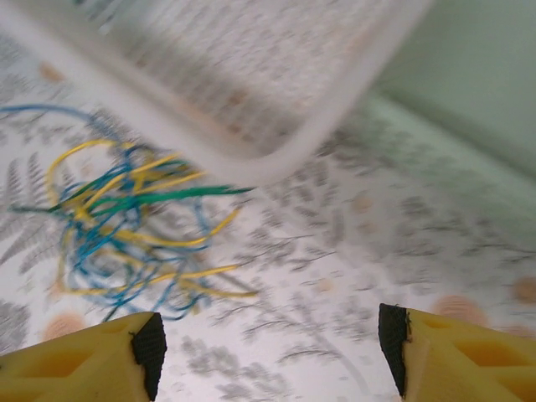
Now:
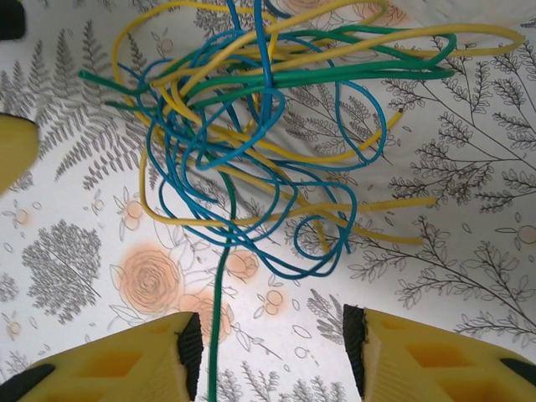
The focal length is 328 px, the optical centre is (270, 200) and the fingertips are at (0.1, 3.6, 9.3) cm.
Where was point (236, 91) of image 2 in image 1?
[122, 204]
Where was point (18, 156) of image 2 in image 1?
out of view
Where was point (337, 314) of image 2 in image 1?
[203, 353]
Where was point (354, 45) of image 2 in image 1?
[187, 177]
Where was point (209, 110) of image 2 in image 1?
[104, 216]
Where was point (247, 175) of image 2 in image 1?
[129, 257]
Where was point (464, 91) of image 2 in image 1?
[275, 194]
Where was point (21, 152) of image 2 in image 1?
out of view
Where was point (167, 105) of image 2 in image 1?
[78, 213]
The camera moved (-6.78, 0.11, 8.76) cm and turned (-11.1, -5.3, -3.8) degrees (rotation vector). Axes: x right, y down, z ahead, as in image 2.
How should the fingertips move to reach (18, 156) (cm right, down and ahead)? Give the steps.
Match in image 1: out of view, so can't triangulate
Estimated depth ≈ 9.2 cm
Right of the camera = (x − centre x) × depth / focal length = (18 − 270) × 9.2 / 328 = -7.1 cm
Down from the camera = (y − centre y) × depth / focal length = (156 − 200) × 9.2 / 328 = -1.2 cm
Offset = (right, down, depth) − fingertips = (-7.1, -1.2, 9.2) − (0.1, 3.6, 9.3) = (-7.2, -4.8, -0.1) cm
Between the fingers? no
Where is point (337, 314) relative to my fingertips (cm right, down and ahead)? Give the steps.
Match in image 1: (203, 353)
Lens distortion: small
With the camera's turn undone = (203, 353) rotated by (11.1, 5.3, 3.8) degrees = (230, 276)
Parallax in x = 230 − 337 = -107 px
Pixels from centre = 230 − 270 = -40 px
Depth = (focal length × move right − pixels from centre × move ahead) / parallax = (328 × (-6.78) − (-40) × 8.76) / (-107) = (-2223.84 − (-350.4)) / (-107) = -1873.44 / (-107) = 17.5 cm
Right of the camera = (x − centre x) × depth / focal length = (337 − 270) × 17.5 / 328 = 3.6 cm
Down from the camera = (y − centre y) × depth / focal length = (314 − 200) × 17.5 / 328 = 6.1 cm
Offset = (right, down, depth) − fingertips = (3.6, 6.1, 17.5) − (0.1, 3.6, 9.3) = (3.5, 2.5, 8.2) cm
Between the fingers? no
